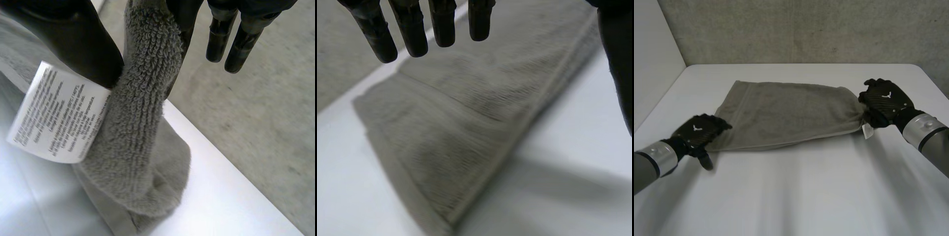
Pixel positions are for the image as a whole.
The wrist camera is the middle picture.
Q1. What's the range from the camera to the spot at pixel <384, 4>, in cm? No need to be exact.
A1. The camera is 63cm from the spot at pixel <384, 4>.

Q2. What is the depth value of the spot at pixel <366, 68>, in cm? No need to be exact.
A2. Close to 64cm.

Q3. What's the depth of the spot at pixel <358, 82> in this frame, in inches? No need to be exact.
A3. Roughly 25in from the viewpoint.

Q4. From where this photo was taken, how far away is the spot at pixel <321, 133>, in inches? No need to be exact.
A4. Estimated at 19in.

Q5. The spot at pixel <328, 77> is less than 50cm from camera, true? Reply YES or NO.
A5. NO

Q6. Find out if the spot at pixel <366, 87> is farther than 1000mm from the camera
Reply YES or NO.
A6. NO

